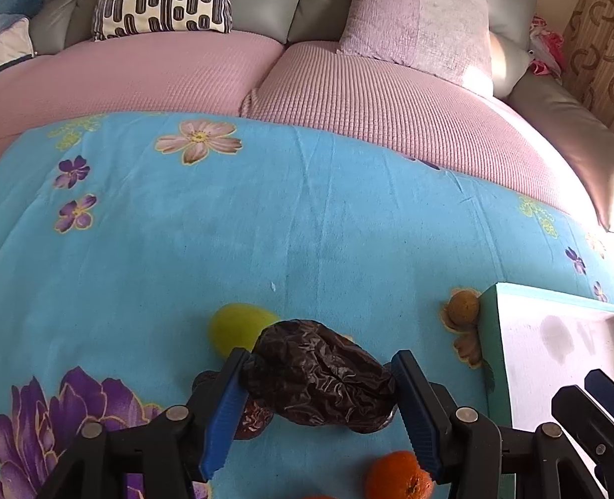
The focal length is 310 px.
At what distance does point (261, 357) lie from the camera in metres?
0.095

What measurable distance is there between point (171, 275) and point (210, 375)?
7.9 cm

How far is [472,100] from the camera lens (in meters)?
0.526

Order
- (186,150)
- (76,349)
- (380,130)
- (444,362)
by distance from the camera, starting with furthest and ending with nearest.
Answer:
1. (380,130)
2. (186,150)
3. (444,362)
4. (76,349)

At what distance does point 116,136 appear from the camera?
0.263 m

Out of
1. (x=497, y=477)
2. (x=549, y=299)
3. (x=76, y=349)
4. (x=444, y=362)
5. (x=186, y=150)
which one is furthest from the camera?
(x=186, y=150)

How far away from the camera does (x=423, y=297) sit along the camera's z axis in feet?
0.711

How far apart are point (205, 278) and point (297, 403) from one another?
12.8 cm

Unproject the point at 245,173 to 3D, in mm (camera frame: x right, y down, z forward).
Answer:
(-54, -68, 261)

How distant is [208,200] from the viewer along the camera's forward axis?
0.234 m

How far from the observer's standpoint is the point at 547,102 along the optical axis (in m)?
0.615

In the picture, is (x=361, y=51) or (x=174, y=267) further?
(x=361, y=51)

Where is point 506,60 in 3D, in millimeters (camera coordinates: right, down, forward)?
(599, -600, 656)

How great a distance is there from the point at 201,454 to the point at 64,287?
17.9 centimetres

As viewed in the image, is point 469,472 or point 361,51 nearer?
point 469,472

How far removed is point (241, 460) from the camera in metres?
0.129

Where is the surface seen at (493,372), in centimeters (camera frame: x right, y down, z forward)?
(12.7, 8.1, 16.6)

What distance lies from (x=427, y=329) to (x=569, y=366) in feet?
0.556

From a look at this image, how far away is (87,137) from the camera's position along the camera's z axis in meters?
0.255

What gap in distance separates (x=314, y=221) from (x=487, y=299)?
146mm

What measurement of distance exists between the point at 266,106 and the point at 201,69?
0.502 ft

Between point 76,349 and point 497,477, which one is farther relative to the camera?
point 76,349

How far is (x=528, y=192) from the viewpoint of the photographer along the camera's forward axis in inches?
15.39
